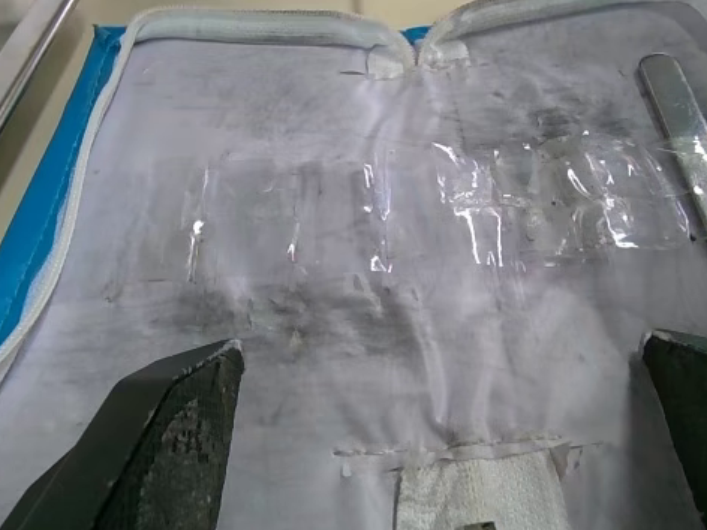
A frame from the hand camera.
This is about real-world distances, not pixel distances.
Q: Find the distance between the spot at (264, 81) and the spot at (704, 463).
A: 0.137 metres.
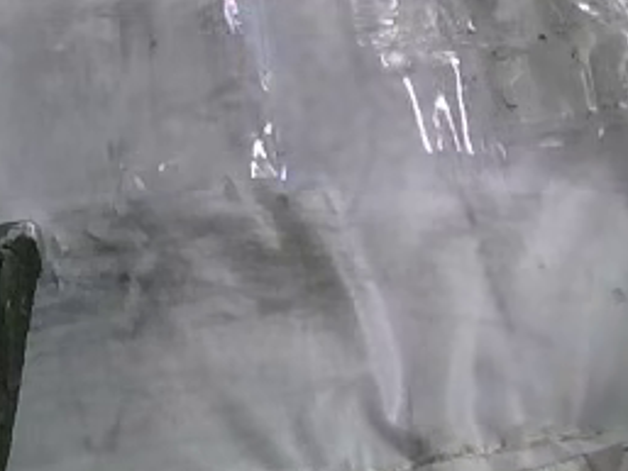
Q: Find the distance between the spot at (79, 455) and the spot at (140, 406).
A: 0.007 metres.
